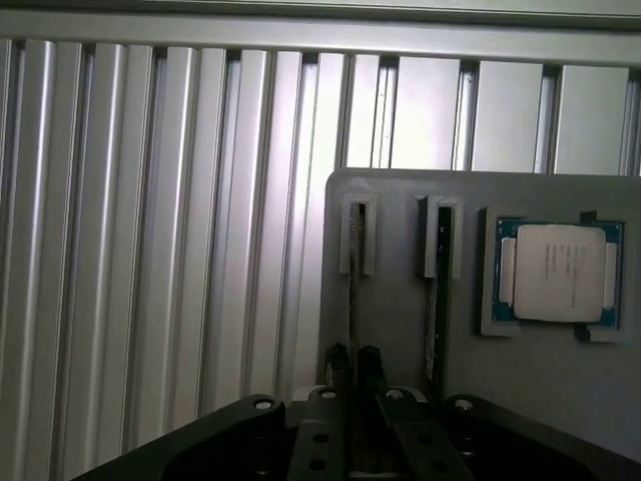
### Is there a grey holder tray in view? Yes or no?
yes

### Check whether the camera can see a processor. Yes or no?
yes

